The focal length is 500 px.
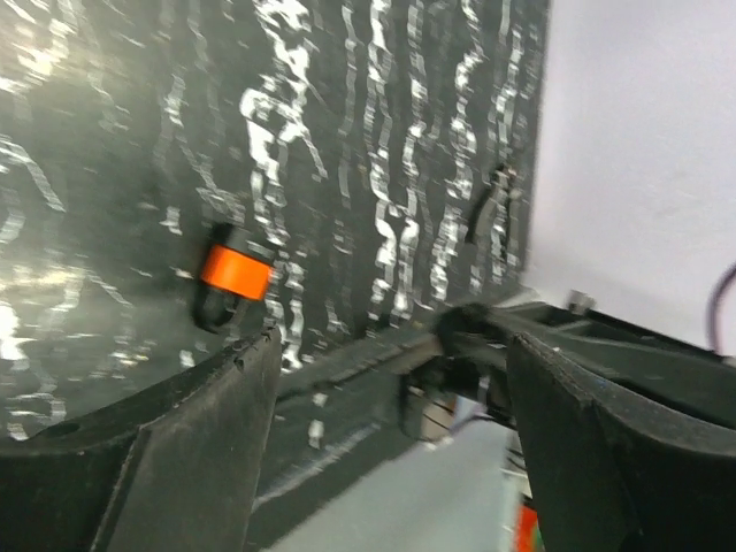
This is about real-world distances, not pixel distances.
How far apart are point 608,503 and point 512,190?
0.654m

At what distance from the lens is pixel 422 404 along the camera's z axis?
1.911 feet

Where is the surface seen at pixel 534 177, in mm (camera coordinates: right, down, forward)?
(258, -152, 755)

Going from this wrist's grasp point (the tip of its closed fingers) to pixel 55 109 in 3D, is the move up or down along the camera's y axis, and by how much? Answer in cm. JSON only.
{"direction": "up", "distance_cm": 10.2}

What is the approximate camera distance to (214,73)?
12.53 inches

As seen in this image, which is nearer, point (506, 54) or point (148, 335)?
point (148, 335)

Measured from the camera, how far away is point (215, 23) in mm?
313

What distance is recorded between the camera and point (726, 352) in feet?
2.143

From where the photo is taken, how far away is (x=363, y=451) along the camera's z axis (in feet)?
1.695

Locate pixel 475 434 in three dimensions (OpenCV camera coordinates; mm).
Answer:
(162, 237, 734)

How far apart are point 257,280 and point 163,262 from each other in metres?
0.060

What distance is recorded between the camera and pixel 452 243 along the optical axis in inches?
23.22

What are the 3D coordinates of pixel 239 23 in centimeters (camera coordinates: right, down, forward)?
(-8.2, -16.3, 32.6)

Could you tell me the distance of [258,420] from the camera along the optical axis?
0.424ft

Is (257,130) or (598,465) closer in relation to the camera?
(598,465)

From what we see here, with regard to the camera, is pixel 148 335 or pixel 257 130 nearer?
pixel 148 335

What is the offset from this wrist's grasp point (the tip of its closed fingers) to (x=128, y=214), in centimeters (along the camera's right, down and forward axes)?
(-14.4, -5.4, 14.3)

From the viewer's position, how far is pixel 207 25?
0.310 meters

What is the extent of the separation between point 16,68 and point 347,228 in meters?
0.253

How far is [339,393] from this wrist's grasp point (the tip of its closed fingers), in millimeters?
341

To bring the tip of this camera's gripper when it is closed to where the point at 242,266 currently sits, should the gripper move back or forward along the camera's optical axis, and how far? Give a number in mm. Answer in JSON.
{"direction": "forward", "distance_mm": 183}

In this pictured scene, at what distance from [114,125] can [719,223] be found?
2.314 feet

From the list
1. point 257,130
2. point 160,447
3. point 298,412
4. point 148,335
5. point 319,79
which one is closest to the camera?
point 160,447

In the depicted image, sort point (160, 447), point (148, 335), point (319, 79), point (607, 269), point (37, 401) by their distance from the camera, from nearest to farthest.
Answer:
point (160, 447)
point (37, 401)
point (148, 335)
point (319, 79)
point (607, 269)

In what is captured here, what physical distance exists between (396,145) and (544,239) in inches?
16.44

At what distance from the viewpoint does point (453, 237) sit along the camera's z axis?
59.0cm
